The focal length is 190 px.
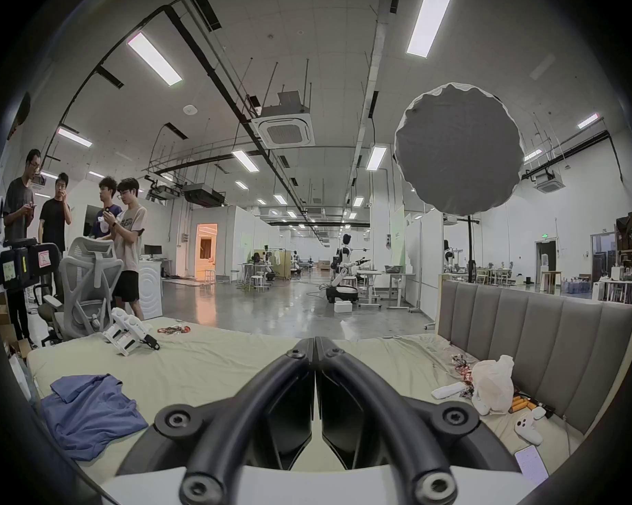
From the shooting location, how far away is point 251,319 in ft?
9.66

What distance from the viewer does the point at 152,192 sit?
18.144 ft

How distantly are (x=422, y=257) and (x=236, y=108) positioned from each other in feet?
14.40

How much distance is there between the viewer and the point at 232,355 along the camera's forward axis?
2.560 feet

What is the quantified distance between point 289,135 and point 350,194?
188.01 inches

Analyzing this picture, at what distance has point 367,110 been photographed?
11.399 feet

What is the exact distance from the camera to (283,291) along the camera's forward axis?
5.58m

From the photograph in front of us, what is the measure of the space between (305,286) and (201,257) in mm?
4381

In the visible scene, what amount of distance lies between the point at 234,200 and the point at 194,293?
15.131ft

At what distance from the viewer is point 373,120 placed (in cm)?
480.5

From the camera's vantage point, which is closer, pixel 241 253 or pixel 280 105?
pixel 280 105

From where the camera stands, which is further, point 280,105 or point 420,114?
point 280,105

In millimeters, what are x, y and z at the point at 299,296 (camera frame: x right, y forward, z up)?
(-440, 4990, -1139)

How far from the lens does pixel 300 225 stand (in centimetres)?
770.1

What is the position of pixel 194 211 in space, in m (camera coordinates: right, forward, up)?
(-5.077, 7.026, 1.705)

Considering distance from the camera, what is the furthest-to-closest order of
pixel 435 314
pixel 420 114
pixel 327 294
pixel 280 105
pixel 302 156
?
pixel 302 156
pixel 327 294
pixel 280 105
pixel 435 314
pixel 420 114

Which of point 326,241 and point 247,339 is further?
point 326,241

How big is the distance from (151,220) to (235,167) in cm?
395.2

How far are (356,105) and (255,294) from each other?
5893 mm

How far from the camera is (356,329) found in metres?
2.56

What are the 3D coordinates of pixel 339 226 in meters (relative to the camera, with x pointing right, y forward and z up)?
(0.934, 7.626, 1.025)

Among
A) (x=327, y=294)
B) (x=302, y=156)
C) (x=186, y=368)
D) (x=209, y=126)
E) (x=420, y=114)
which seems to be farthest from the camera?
(x=302, y=156)

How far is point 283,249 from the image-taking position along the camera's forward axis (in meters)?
7.62
